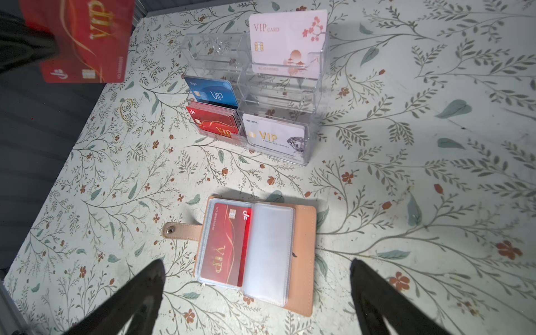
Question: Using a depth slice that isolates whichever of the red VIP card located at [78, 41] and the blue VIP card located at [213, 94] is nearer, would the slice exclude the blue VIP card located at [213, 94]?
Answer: Yes.

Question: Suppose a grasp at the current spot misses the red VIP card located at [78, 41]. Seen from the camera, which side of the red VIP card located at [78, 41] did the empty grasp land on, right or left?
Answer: Right.

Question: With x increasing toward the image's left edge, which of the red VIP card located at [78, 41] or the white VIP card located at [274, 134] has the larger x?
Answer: The red VIP card.

